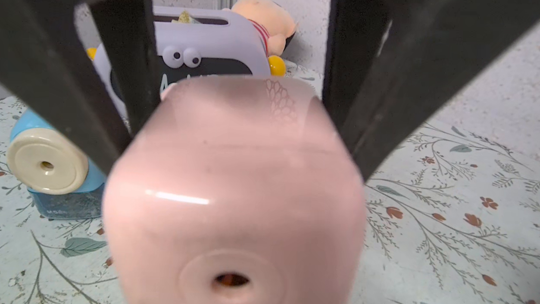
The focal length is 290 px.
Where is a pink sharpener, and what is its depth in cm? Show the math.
Position in the image: (235, 210)
Edges: (108, 238), (363, 238)
Size in the image = 363 - 108 = 255 px
True size ≈ 4.9 cm
Distance = focal length × true size / size in the image = 290 × 4.9 / 255 = 5.6 cm
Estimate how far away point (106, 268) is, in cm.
21.2
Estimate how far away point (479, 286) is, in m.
0.22
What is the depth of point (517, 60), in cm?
37.7
